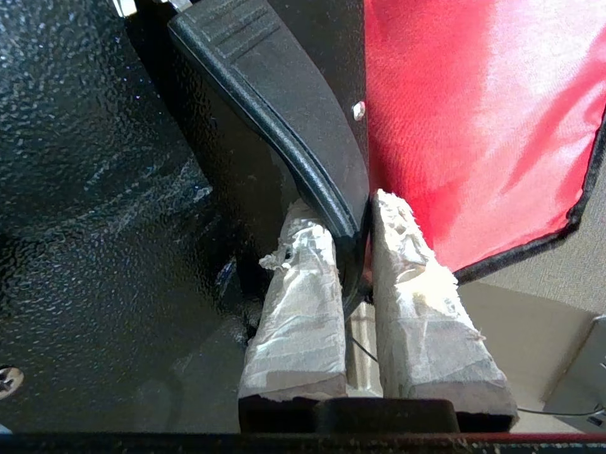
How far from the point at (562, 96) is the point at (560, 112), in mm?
11 millimeters
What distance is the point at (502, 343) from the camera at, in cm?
39.5 centimeters
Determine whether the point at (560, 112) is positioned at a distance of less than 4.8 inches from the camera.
no
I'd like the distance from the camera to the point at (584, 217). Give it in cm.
27.9 centimeters
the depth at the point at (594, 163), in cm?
25.5 centimeters
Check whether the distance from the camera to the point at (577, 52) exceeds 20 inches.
no
